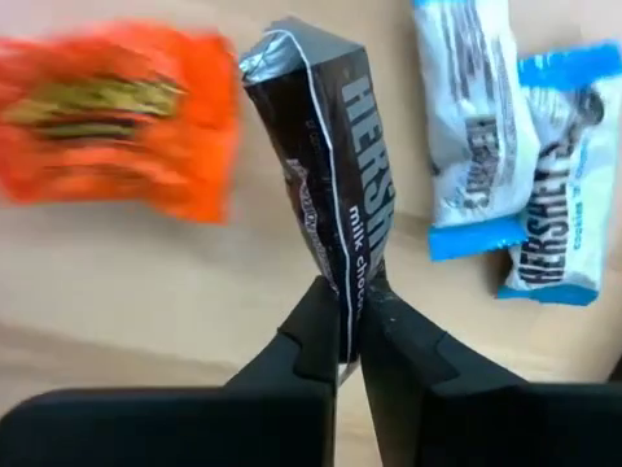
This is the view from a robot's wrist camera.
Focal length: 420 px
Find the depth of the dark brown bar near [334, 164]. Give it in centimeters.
7.4
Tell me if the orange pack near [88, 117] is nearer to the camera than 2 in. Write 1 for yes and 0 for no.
0
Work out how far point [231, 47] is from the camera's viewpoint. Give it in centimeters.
11.3
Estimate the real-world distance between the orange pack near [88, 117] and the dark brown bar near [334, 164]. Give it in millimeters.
78
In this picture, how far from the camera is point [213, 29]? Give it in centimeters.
12.3
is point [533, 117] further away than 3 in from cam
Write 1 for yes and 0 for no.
1
